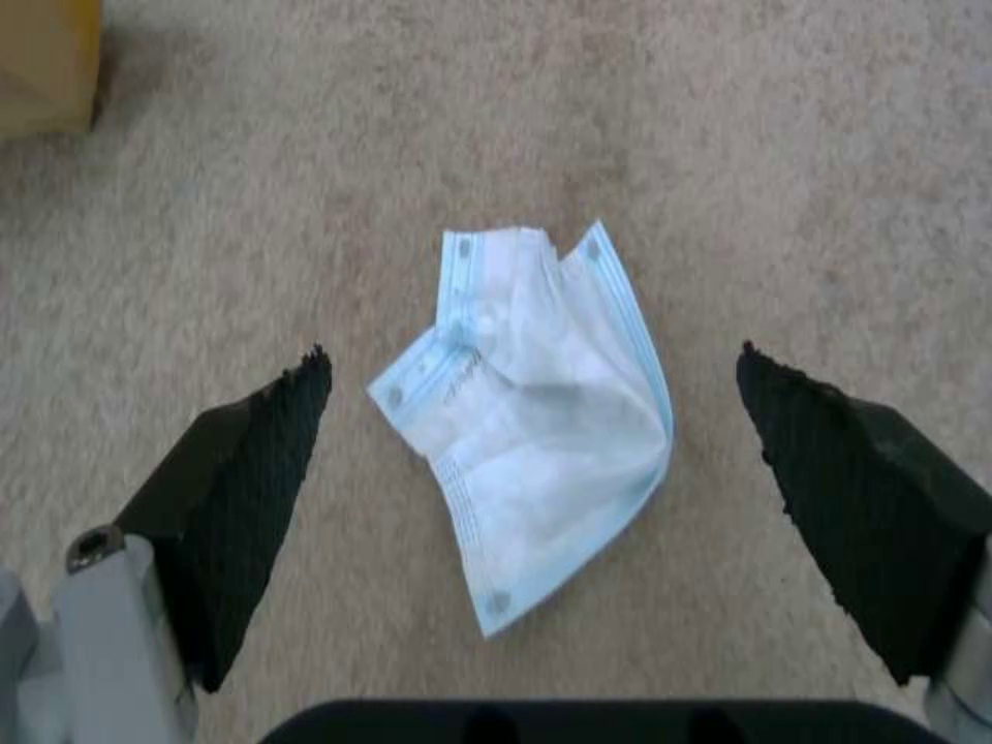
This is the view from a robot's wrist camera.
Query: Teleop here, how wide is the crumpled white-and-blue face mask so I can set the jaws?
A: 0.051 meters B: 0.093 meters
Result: B: 0.093 meters
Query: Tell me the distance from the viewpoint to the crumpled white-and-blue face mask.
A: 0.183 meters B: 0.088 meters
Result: A: 0.183 meters
